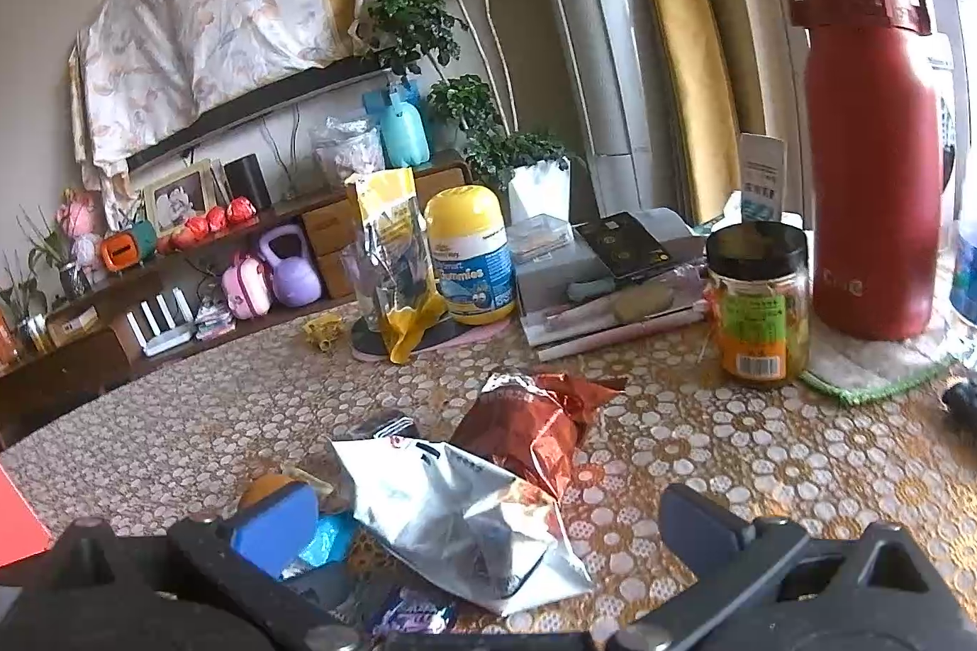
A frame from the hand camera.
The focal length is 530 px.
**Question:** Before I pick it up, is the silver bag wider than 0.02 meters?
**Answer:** Yes.

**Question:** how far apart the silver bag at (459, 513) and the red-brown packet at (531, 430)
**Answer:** 0.048 meters.

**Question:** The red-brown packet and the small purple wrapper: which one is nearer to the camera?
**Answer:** The small purple wrapper.

